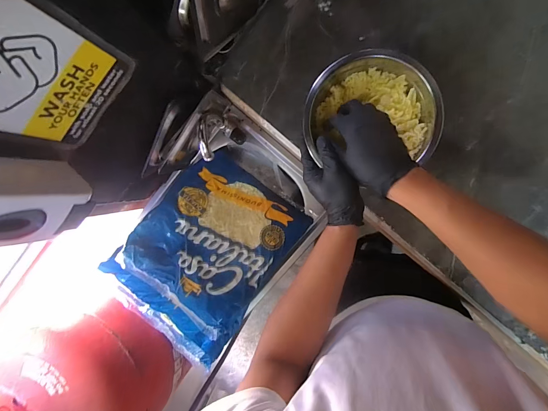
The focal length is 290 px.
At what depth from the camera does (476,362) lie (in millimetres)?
306

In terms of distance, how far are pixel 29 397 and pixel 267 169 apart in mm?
620

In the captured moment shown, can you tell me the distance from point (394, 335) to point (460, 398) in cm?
11.3

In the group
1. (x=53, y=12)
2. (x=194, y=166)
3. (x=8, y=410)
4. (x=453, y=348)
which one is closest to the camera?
(x=53, y=12)

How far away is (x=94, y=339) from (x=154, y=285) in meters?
0.13

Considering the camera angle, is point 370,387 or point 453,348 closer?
point 370,387

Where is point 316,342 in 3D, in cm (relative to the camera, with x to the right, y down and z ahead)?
(5.8, 19.1, 40.8)

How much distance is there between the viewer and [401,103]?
45.6 cm

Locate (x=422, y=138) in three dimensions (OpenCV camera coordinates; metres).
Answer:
(0.224, -0.101, 0.445)

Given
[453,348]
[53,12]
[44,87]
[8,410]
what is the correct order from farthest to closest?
[8,410] → [453,348] → [44,87] → [53,12]

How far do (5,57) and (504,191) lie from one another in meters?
0.69

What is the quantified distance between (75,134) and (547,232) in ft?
2.46

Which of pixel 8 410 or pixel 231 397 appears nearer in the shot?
pixel 231 397

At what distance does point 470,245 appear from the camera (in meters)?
0.34

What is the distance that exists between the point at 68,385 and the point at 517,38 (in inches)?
36.52

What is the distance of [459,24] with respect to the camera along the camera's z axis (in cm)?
49.6

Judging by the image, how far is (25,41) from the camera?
255 millimetres

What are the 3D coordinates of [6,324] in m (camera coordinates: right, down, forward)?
(-0.684, 0.304, 0.751)

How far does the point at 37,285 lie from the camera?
821mm

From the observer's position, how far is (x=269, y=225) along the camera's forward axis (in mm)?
620

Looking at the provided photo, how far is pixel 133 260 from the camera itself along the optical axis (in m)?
0.59

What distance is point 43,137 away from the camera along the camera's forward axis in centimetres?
33.6

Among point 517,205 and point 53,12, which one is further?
point 517,205
